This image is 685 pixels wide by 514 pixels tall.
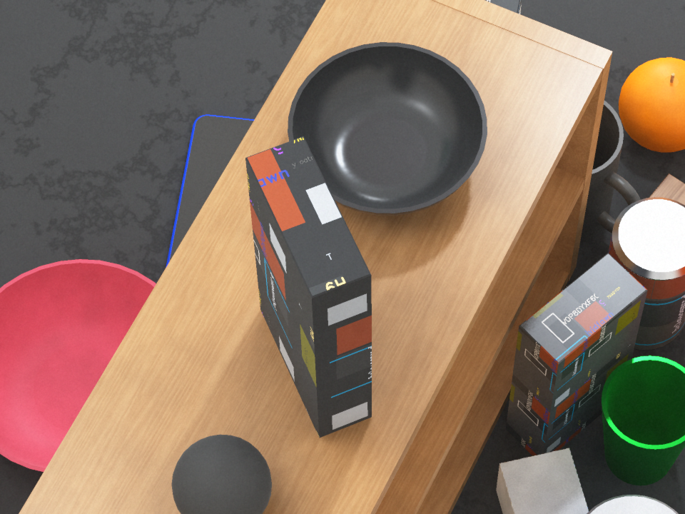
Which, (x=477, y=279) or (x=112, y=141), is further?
(x=112, y=141)

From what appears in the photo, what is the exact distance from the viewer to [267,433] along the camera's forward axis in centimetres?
132.7

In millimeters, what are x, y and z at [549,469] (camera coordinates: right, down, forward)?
(144, 148, 1579)

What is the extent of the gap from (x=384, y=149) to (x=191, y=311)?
0.161 metres

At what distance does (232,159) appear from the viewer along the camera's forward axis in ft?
4.640

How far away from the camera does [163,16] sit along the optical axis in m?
1.822

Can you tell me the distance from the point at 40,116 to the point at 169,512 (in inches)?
21.94

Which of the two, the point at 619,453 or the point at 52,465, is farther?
the point at 619,453

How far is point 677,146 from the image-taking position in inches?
67.81

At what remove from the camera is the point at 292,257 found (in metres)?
1.175

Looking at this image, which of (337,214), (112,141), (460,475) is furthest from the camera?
(112,141)

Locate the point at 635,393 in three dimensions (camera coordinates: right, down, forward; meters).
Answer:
(0.209, 0.097, 1.609)

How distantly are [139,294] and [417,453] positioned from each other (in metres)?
0.297

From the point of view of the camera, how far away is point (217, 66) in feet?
5.902

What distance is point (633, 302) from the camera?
1505 mm

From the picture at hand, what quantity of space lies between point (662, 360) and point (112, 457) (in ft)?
1.441

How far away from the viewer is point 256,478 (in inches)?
49.71

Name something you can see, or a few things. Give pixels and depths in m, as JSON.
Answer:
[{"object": "cup", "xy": [644, 418], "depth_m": 1.638}, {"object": "box", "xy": [312, 285], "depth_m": 1.167}]
